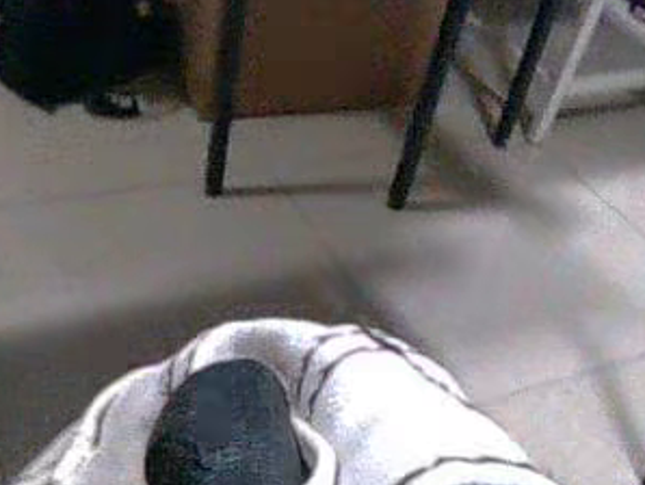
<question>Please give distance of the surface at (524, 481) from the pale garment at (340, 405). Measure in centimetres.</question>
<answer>~2.4 centimetres</answer>
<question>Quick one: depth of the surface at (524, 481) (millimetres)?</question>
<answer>It's about 69 millimetres away.</answer>
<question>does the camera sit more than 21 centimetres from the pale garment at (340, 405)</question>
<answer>nope</answer>
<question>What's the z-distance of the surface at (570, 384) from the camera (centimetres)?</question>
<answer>124.2 centimetres.</answer>
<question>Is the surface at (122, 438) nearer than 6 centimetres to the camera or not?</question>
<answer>nope</answer>
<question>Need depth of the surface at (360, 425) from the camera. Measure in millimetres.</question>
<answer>Roughly 81 millimetres.</answer>
